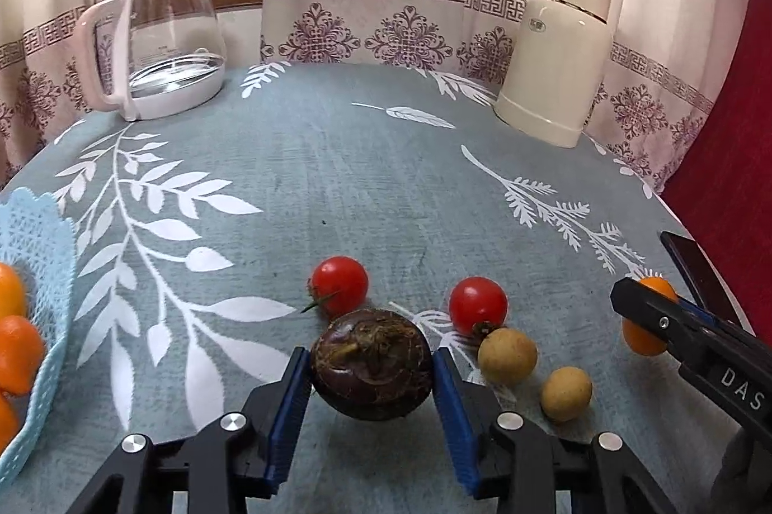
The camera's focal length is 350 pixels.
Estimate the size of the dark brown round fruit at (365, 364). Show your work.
Physical size: about 4.0 cm
Opposite edges: (311, 364), (432, 364)
Apparent size = 432 - 311 = 121 px
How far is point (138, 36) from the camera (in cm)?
24.8
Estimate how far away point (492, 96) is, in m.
0.45
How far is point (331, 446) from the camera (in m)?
0.12
